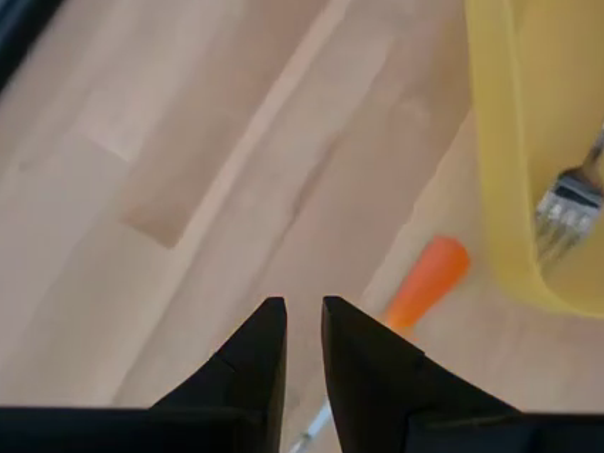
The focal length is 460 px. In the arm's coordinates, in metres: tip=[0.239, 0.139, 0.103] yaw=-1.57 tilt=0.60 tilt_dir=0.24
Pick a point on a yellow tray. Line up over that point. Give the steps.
Yellow tray: at (559, 24)
Where the gripper would land: (320, 330)
Error right in the image: about 0.125 m
Error up in the image: about 0.148 m
Image right, in the arm's axes = (cos(yaw), sin(yaw)) = (cos(-1.57), sin(-1.57)) = (0.001, -1.000)
Image up, in the arm's axes = (-sin(yaw), cos(yaw)) = (1.000, 0.001)
Move = error right * image right + error up * image up = 0.125 * (0.001, -1.000) + 0.148 * (1.000, 0.001) = (0.148, -0.125) m
Goal = tip + move = (0.239, 0.139) + (0.148, -0.125) = (0.387, 0.014) m
Length of the move = sqrt(0.148^2 + (-0.125)^2) = 0.194 m
Lined up to begin with (within 0.02 m)? 0.194 >= 0.02, so no
